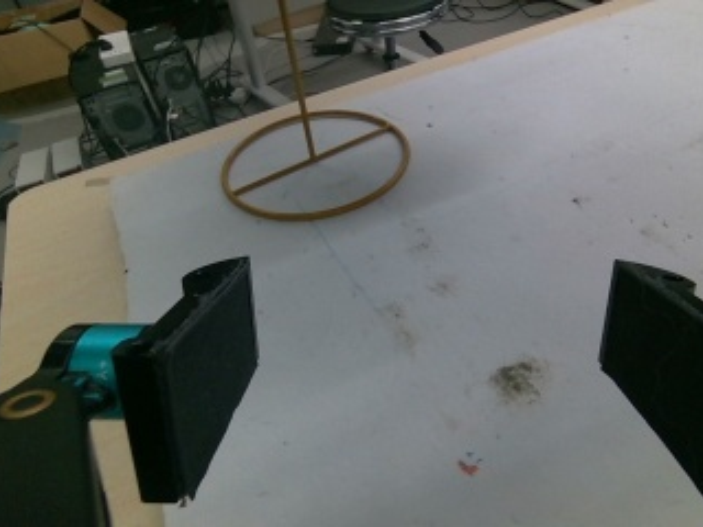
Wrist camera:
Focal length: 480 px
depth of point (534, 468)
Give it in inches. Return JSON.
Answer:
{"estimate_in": 8.3}
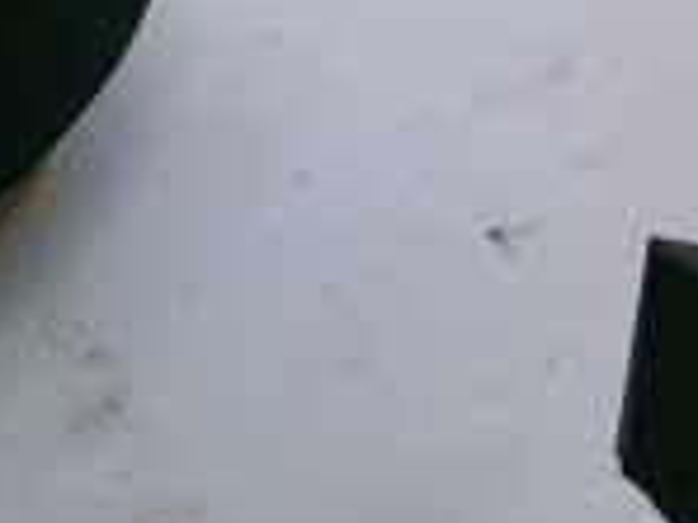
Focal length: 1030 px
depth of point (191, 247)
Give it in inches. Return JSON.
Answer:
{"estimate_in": 11.2}
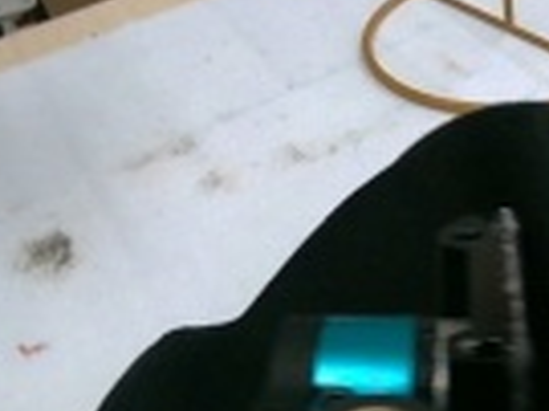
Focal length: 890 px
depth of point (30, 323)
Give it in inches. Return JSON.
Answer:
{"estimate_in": 14.4}
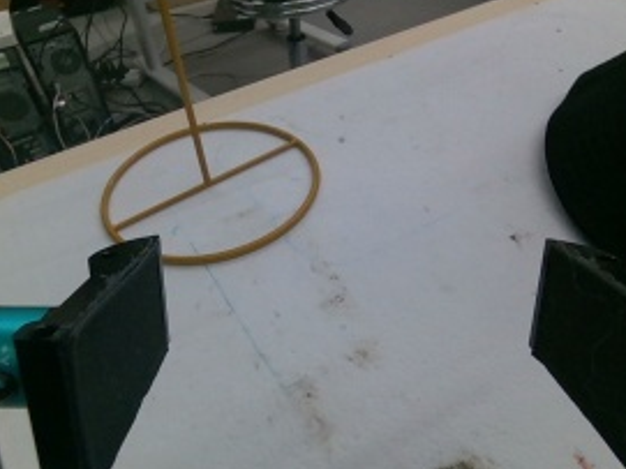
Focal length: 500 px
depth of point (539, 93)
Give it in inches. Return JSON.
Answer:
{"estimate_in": 16.9}
